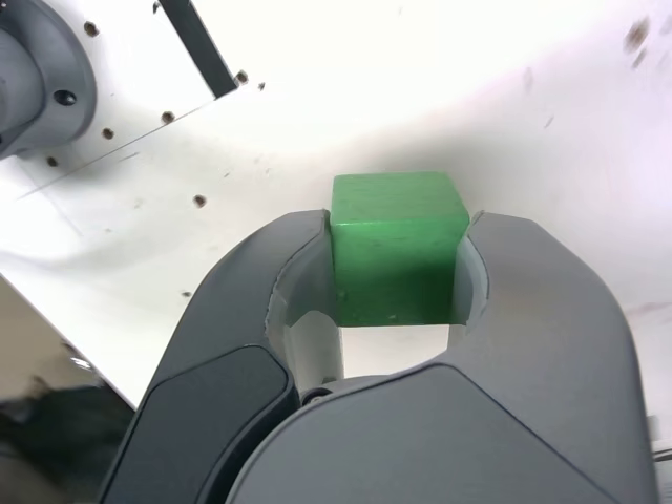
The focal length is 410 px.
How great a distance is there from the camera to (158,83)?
0.29 metres

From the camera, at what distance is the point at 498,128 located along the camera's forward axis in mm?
286

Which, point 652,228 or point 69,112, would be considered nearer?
point 69,112

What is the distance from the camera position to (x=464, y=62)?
0.873 ft

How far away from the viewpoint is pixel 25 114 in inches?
10.54

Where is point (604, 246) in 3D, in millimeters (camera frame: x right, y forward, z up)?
(219, 328, 5)

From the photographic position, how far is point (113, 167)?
1.058 feet

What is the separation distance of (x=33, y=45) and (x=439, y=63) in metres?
0.27

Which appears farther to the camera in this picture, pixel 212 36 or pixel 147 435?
pixel 212 36

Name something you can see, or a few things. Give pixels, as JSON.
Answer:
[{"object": "green cube", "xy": [398, 253]}]

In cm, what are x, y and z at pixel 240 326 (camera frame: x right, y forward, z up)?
(-1.8, 8.0, -1.4)

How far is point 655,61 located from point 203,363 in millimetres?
326

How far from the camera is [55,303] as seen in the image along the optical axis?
40.4cm

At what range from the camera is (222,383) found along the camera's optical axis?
0.07m

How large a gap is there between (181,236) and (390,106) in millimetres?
203

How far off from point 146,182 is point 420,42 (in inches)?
9.06

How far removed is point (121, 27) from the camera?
0.27m

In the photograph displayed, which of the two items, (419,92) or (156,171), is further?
(156,171)
